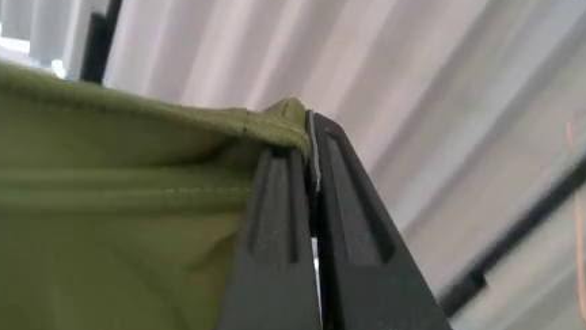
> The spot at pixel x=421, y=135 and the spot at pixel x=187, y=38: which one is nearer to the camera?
the spot at pixel x=421, y=135
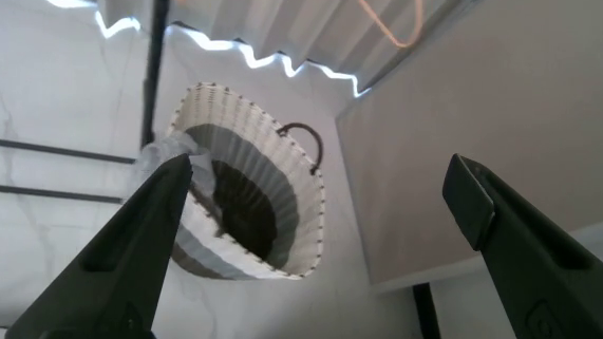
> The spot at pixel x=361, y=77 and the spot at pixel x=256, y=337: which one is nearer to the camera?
the spot at pixel x=256, y=337
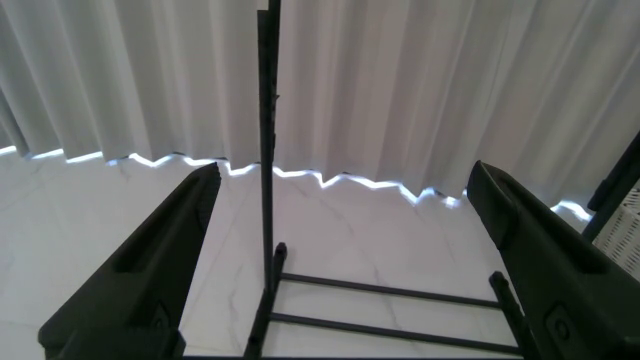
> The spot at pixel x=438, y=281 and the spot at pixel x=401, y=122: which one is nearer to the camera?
the spot at pixel x=438, y=281
